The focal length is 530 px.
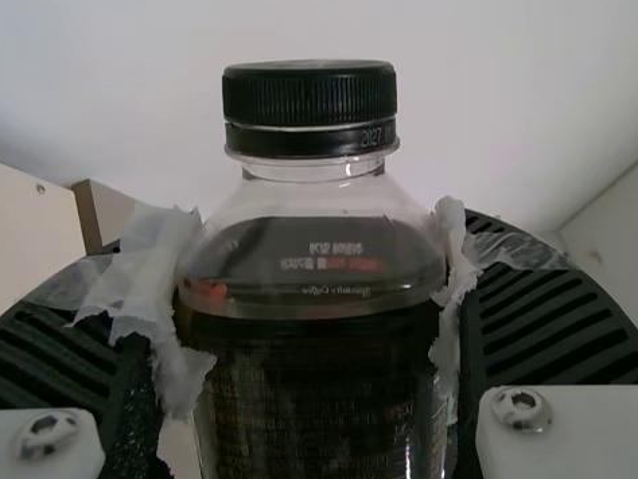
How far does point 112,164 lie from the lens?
0.783 meters

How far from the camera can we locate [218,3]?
1.837ft

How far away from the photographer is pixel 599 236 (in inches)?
57.10

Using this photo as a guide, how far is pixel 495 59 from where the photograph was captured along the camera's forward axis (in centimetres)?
73.7

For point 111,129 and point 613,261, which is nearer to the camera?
point 111,129

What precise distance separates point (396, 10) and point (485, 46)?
0.545 feet

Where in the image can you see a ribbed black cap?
(308,106)

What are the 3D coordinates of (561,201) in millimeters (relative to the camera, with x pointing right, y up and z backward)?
(625, 98, -1300)

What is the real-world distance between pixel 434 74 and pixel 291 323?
712 mm

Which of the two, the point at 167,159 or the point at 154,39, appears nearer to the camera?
the point at 154,39

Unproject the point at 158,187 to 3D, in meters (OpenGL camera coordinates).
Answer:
(-0.254, 0.083, -0.850)

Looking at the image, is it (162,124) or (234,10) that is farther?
(162,124)

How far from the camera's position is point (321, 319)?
91mm

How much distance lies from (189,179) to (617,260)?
1.194m

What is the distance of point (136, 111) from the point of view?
2.267ft

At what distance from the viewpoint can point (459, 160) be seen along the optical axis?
976 millimetres

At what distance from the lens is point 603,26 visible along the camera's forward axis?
72.7 cm

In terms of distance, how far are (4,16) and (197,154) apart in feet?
1.013
